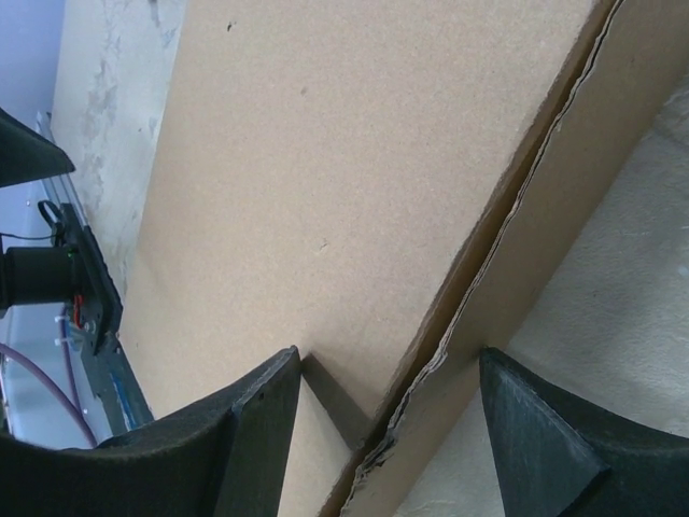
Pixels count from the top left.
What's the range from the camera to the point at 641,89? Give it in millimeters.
110 mm

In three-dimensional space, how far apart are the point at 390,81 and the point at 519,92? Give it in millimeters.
38 mm

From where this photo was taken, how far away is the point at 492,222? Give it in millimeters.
103 mm

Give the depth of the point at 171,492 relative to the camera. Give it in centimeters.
6.5 cm

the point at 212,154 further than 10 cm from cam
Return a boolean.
True

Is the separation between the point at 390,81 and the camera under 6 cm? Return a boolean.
False

